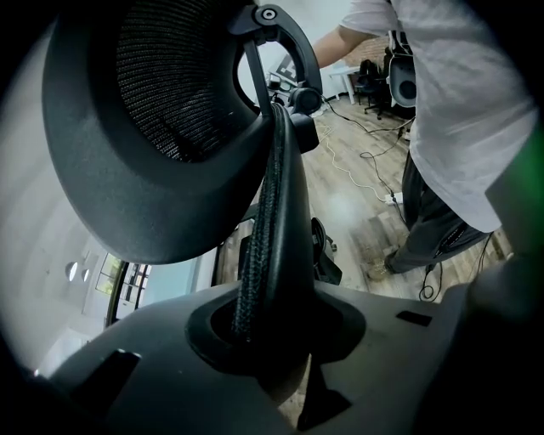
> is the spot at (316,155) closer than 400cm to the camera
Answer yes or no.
Yes
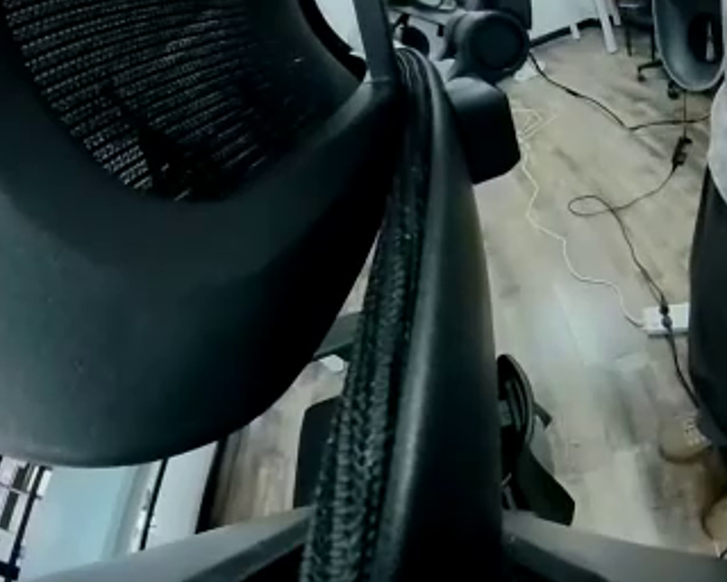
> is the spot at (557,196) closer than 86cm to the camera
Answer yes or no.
No
